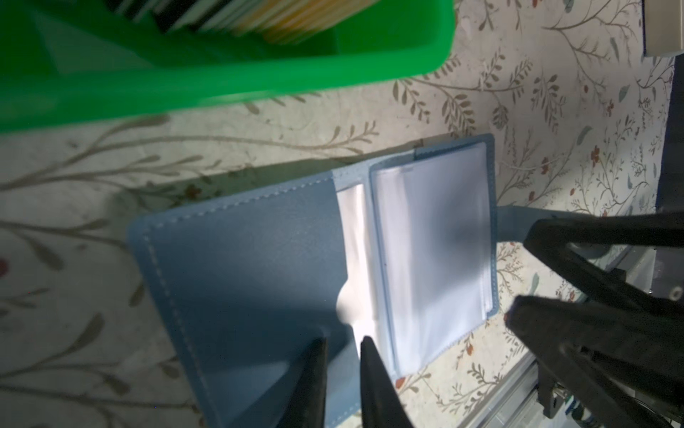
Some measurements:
[request] The green tray at <82, 51>, left or right of the fingertips, and how much?
[reply] left by 6.0 centimeters
[request] how far is the green tray at <82, 51> off the gripper line vertically in the hand cam
[reply] up by 9.4 centimeters
